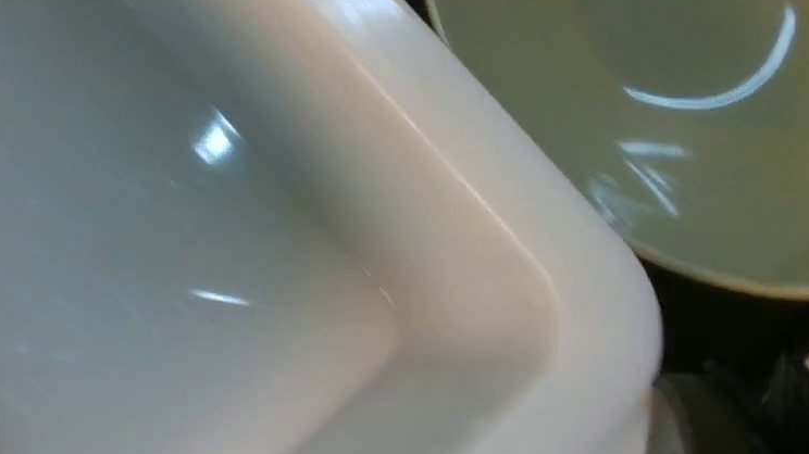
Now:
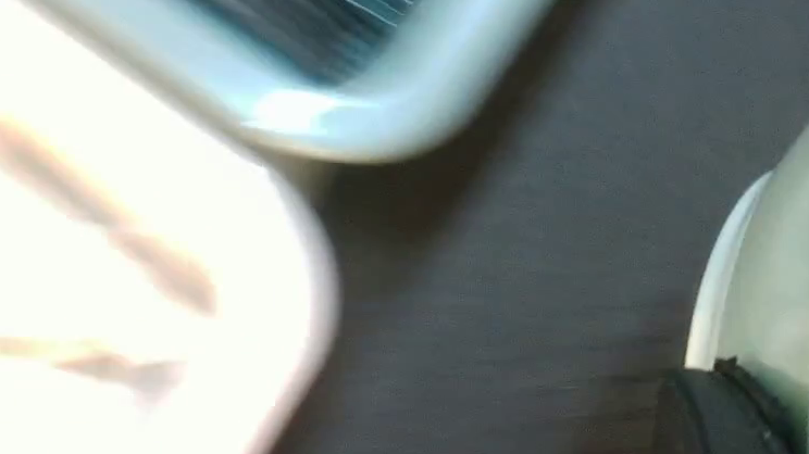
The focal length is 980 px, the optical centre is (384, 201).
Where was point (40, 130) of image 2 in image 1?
out of view
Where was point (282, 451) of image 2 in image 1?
out of view
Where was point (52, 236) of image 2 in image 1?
out of view
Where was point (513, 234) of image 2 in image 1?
out of view
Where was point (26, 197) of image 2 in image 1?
out of view
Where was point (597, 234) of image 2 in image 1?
out of view
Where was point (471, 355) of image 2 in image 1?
out of view
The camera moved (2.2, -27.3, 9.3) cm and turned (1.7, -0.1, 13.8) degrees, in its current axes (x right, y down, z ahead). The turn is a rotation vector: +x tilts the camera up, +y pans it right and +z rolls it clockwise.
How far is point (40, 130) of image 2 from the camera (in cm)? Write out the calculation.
Same point in image 1: out of view, so can't triangulate
Estimated depth ≈ 26.6 cm
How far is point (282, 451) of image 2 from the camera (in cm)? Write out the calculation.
Same point in image 1: out of view, so can't triangulate
Estimated depth ≈ 31.1 cm
